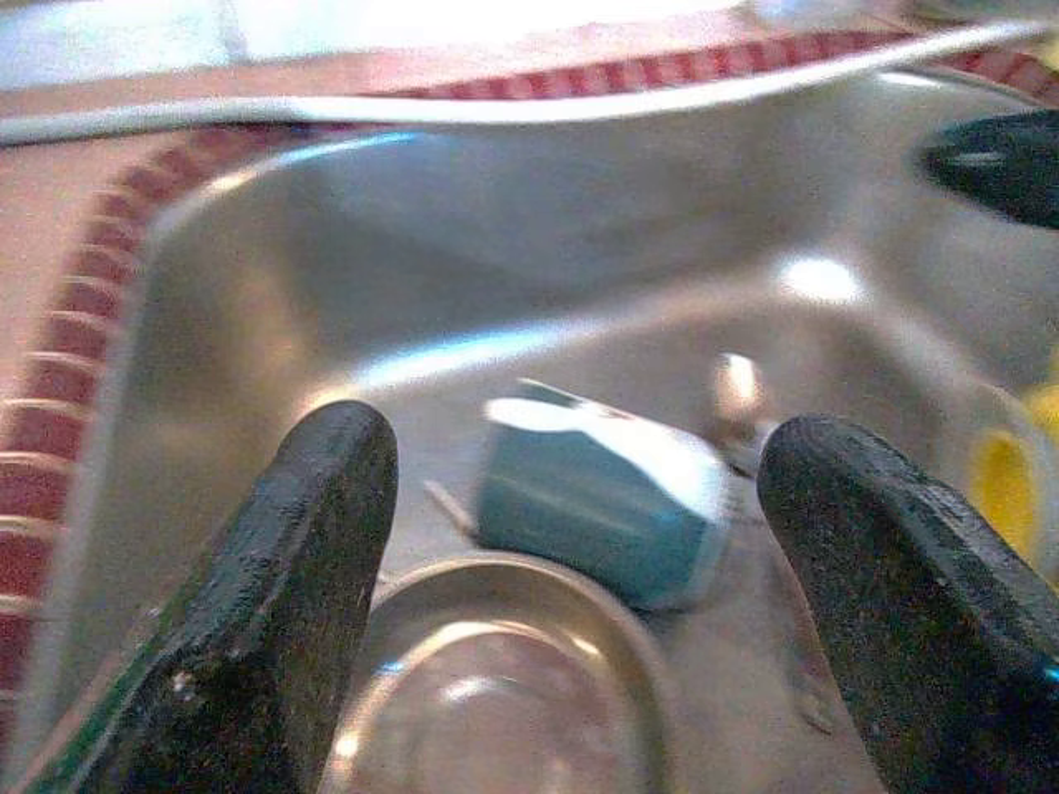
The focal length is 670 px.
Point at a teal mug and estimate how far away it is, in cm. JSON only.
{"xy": [603, 505], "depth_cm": 25.8}
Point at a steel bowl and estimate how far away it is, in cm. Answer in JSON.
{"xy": [480, 703], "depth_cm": 24.9}
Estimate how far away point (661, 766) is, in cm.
22.5
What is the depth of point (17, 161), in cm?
26.6
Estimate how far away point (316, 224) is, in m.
0.31
